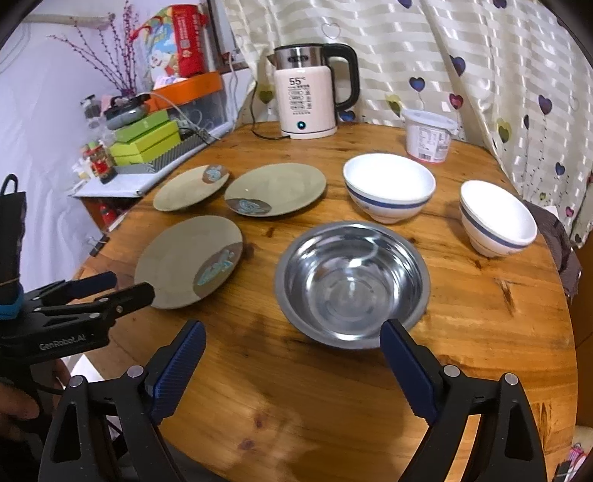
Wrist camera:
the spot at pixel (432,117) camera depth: 37 cm
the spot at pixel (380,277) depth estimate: 21 cm
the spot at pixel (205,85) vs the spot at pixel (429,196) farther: The spot at pixel (205,85)
